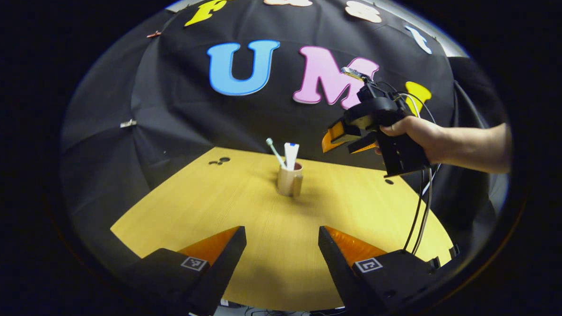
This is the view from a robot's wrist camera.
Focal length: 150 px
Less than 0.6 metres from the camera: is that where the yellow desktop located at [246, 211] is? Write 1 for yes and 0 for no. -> 1
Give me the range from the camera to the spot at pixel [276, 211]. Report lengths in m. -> 0.404
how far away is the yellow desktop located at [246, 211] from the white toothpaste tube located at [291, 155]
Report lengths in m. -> 0.242
